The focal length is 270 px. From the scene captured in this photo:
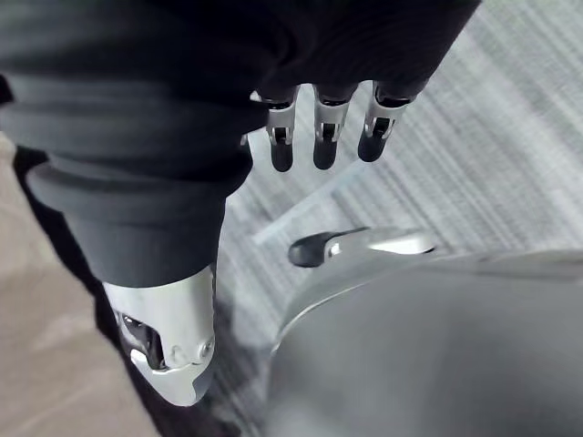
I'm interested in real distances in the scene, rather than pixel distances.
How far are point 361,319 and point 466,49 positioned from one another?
756 mm

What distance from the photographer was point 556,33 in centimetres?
58.7

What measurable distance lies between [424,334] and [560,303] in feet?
0.186

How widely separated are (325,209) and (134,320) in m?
0.559

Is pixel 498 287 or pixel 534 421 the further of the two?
pixel 498 287

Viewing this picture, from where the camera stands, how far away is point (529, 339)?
0.110m

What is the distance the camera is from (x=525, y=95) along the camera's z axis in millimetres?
588

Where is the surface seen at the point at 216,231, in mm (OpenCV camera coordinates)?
(-17, 1, 66)

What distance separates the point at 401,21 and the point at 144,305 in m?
0.092

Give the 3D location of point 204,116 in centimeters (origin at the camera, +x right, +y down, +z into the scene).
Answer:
(-1.3, -1.8, 4.3)

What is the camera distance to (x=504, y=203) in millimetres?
575

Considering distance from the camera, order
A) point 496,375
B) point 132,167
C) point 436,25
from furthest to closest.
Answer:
point 496,375, point 436,25, point 132,167

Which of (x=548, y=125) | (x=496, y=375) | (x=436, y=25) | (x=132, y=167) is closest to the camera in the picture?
(x=132, y=167)

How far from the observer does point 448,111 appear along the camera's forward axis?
0.603 m

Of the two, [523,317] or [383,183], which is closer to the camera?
[523,317]

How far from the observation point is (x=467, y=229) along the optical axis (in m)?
0.579

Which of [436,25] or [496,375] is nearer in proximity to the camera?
[436,25]

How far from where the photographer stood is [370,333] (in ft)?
0.468

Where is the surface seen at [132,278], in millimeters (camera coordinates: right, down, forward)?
(-34, 11, 62)

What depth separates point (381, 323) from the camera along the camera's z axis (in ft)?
0.489

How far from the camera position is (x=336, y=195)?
609mm

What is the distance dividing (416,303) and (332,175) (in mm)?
494

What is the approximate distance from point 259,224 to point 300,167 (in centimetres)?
16.1
